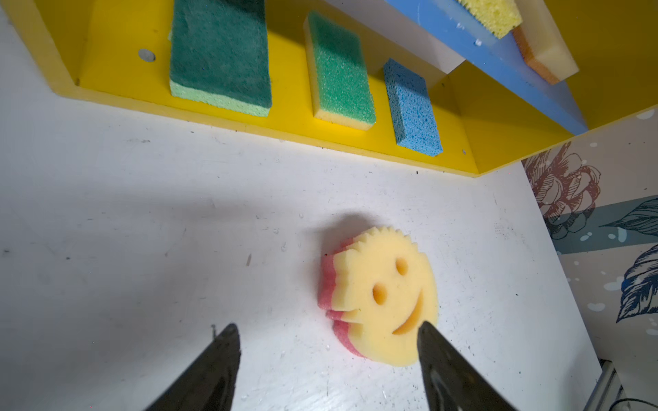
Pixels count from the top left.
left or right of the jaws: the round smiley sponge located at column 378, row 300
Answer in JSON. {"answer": "right"}
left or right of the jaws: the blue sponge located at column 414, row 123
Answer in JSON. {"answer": "right"}
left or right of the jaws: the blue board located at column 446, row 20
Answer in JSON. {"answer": "right"}
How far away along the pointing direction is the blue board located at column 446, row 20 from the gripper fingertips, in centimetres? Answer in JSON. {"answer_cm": 9}
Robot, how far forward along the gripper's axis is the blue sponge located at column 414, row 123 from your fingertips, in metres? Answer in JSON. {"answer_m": 0.25}
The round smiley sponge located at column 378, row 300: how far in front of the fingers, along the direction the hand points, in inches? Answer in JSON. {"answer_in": 3}
